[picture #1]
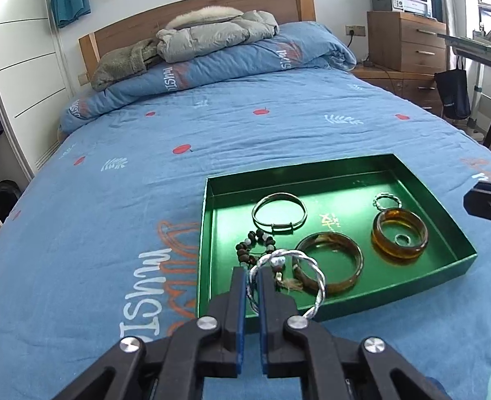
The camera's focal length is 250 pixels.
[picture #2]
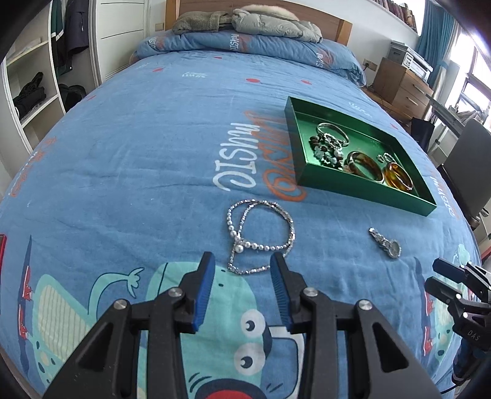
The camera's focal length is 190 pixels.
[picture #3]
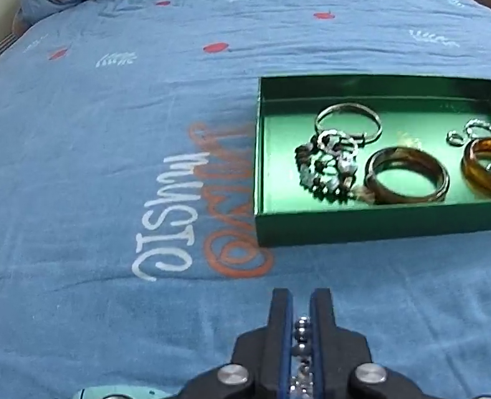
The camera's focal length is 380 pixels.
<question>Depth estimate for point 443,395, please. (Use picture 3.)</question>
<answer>187 millimeters from the camera.</answer>
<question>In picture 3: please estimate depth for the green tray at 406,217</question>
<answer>260 millimeters or so.</answer>
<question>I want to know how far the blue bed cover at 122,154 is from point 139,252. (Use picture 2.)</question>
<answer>I get 161 millimeters.</answer>
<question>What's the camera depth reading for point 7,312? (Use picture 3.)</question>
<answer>It's roughly 270 millimeters from the lens.</answer>
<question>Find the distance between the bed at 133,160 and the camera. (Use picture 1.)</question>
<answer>About 545 millimeters from the camera.</answer>
